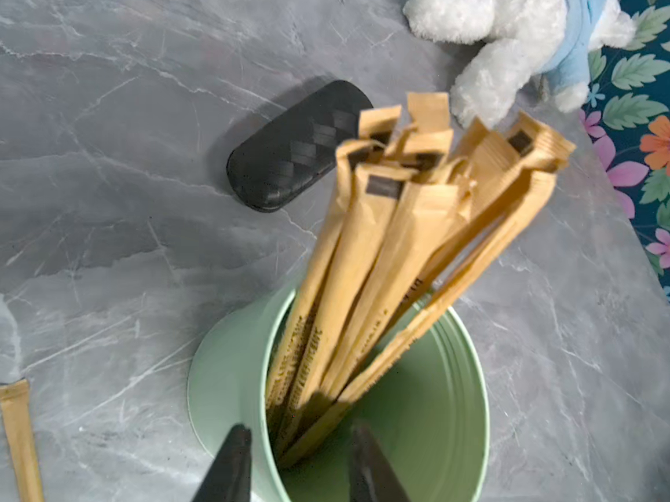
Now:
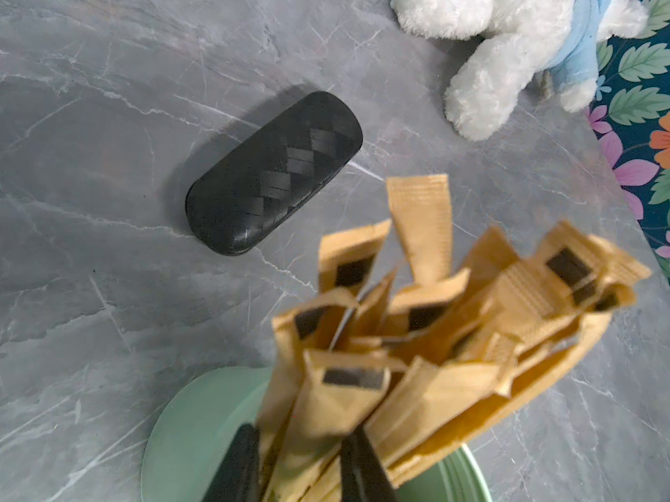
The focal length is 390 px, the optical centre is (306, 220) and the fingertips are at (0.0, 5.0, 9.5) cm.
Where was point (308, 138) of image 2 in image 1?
[331, 117]
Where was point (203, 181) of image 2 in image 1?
[241, 148]
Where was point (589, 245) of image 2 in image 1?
[534, 126]
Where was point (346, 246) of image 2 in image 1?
[374, 120]
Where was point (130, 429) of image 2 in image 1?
[179, 348]
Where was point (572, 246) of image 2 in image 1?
[524, 128]
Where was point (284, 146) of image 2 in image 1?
[311, 122]
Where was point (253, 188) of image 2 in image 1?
[285, 154]
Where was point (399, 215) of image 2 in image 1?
[414, 114]
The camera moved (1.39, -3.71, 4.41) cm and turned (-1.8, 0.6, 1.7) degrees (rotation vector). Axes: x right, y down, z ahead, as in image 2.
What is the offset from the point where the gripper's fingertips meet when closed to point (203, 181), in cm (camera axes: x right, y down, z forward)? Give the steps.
Same point in image 1: (241, 148)
Lens distortion: small
With the camera's turn undone = (241, 148) rotated by (1.8, -0.6, -1.7) degrees = (234, 137)
Shift in y = 137 - 181 = -44 px
Pixels from centre = 137 - 220 = -83 px
Depth = (focal length × move down - pixels from centre × move ahead) / shift = (390 × (-3.71) - (-83) × 4.41) / (-44) = (-1446.9 - (-366.03)) / (-44) = -1080.87 / (-44) = 24.6 cm
Right of the camera ≈ -6.5 cm
Down from the camera ≈ -2.3 cm
From the fingertips = (right, down, depth) - fingertips = (-6.5, -2.3, 24.6) - (0.0, 5.0, 9.5) = (-6.5, -7.3, 15.1) cm
Between the fingers? no
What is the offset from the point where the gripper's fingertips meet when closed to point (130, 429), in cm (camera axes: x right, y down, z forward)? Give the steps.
Same point in image 1: (179, 348)
Lens distortion: small
With the camera's turn undone = (179, 348) rotated by (1.8, -0.6, -1.7) degrees = (179, 339)
Shift in y = 339 - 429 = -90 px
Pixels from centre = 339 - 220 = 119 px
Depth = (focal length × move down - pixels from centre × move ahead) / shift = (390 × (-3.71) - 119 × 4.41) / (-90) = (-1446.9 - 524.79) / (-90) = -1971.69 / (-90) = 21.9 cm
Right of the camera ≈ -9.9 cm
Down from the camera ≈ 11.0 cm
From the fingertips = (right, down, depth) - fingertips = (-9.9, 11.0, 21.9) - (0.0, 5.0, 9.5) = (-9.9, 6.0, 12.4) cm
Between the fingers? no
